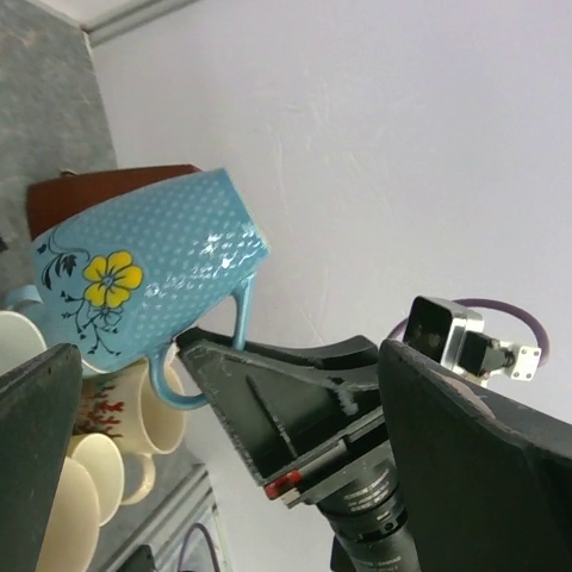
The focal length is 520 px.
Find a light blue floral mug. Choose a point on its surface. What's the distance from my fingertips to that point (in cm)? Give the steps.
Where the fingertips would meet: pixel (226, 352), depth: about 14.9 cm
Light blue floral mug: pixel (153, 255), depth: about 23.9 cm
Forward = object depth - fingertip depth = 23.9 - 14.9 = 9.0 cm
Right of the fingertips: about -3.5 cm
Down from the fingertips: about -3.3 cm
Straight-line distance = sqrt(forward^2 + right^2 + down^2) = sqrt(9.0^2 + (-3.5)^2 + (-3.3)^2) = 10.2 cm
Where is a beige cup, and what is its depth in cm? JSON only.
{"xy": [125, 414], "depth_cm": 49.5}
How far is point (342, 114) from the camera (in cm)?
71.6
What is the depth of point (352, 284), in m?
0.741
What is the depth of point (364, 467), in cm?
26.9
